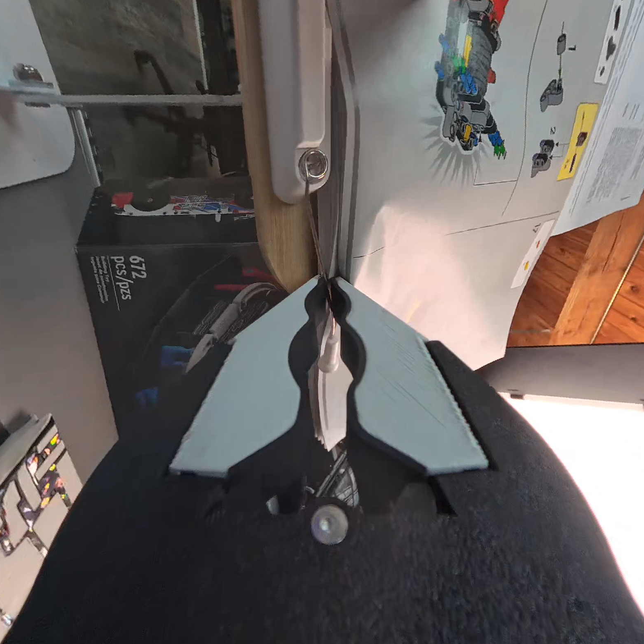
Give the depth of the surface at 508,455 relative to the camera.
0.066 metres
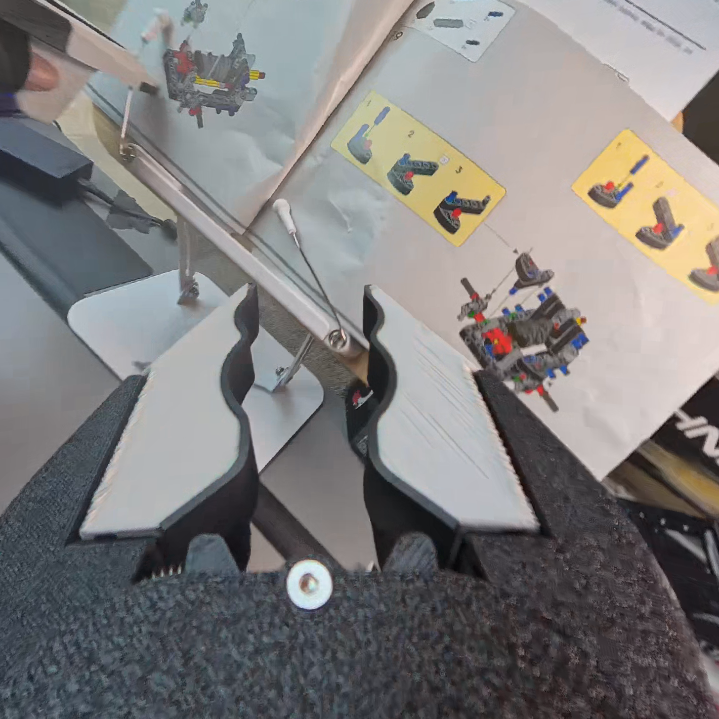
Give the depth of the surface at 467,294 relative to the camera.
0.234 metres
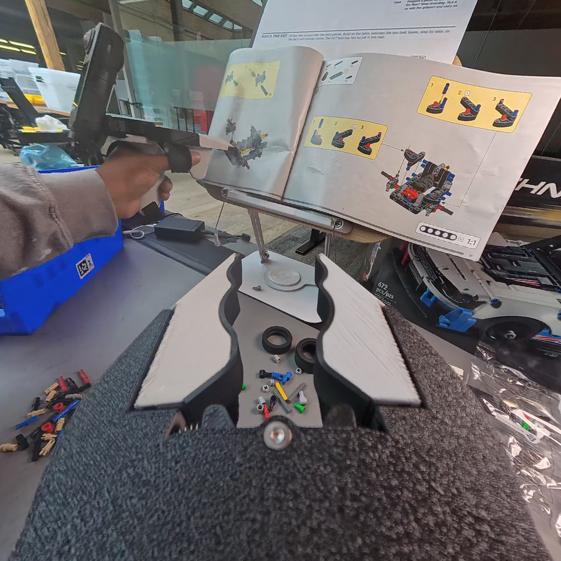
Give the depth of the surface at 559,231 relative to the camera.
0.259 metres
